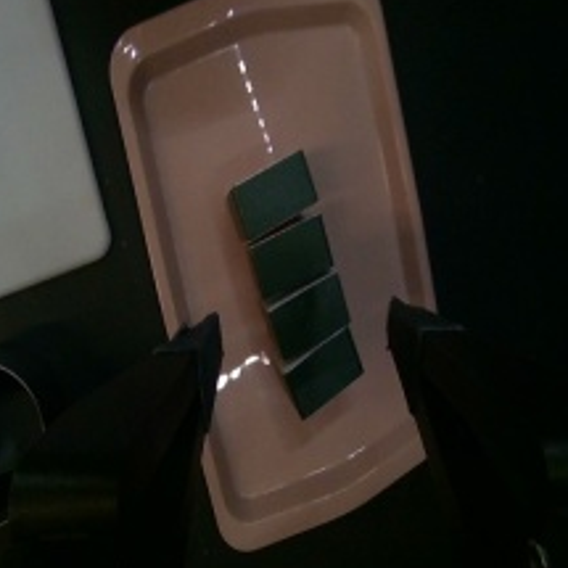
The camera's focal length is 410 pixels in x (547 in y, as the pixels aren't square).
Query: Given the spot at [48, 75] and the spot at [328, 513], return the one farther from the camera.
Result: spot at [328, 513]
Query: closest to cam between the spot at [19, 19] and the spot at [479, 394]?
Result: spot at [479, 394]
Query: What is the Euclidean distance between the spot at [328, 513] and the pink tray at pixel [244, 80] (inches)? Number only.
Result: 7.5
